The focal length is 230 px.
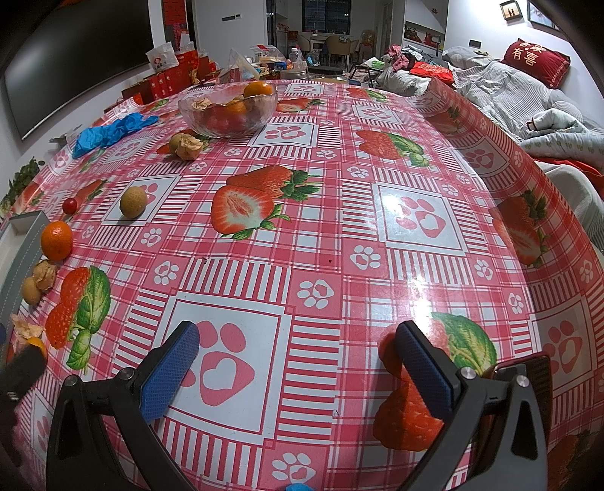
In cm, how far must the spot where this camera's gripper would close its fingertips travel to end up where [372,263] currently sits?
5.7

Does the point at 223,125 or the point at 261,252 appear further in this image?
the point at 223,125

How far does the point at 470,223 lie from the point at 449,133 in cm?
20.9

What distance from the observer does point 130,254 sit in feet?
0.472

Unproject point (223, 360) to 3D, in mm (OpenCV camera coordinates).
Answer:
(-36, 51, 104)

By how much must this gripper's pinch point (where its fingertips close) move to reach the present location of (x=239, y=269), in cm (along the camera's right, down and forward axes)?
(-3.5, -3.0, 0.7)

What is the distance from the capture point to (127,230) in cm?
15.9

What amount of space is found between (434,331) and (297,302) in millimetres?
81

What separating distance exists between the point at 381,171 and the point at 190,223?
173mm

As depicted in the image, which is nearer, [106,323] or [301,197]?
[106,323]

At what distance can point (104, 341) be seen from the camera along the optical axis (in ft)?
0.341

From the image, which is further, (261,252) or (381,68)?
(381,68)

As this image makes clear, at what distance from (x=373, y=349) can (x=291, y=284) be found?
0.189 feet

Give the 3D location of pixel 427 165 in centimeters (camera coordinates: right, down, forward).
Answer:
(14.4, -10.2, 21.0)

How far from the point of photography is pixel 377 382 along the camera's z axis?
0.097 m

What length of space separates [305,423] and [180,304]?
0.094 metres

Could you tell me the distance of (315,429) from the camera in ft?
0.279

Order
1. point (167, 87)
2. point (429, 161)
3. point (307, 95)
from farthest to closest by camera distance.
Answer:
point (167, 87)
point (307, 95)
point (429, 161)

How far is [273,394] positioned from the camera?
95mm

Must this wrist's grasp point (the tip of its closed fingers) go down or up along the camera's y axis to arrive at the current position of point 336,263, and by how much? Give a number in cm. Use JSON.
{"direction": "up", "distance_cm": 3.3}

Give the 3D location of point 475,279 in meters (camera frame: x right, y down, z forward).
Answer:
(0.127, 0.015, 0.128)

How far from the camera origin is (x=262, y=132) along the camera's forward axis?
0.250m

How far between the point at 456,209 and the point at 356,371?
16.6cm

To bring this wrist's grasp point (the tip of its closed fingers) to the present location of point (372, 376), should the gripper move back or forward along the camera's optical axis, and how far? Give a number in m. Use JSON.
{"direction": "back", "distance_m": 0.030}

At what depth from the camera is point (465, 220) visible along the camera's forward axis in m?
0.162

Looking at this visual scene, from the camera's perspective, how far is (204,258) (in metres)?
0.141

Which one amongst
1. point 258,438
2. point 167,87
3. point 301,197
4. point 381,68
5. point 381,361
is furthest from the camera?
point 381,68
